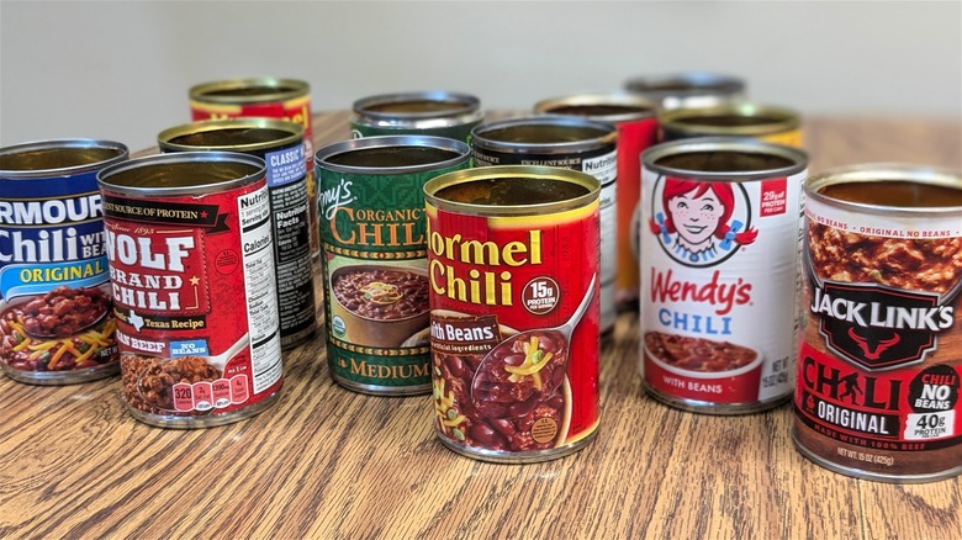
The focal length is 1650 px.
What would a ruler say the green label can located at (379, 259) is, lengthwise (centimeters)? Tell me briefly. Approximately 11.9 centimetres.
From this vantage point, how far off is the green label can located at (379, 259) (centimeters)? Tell me briefly. Estimated at 76.4 centimetres.
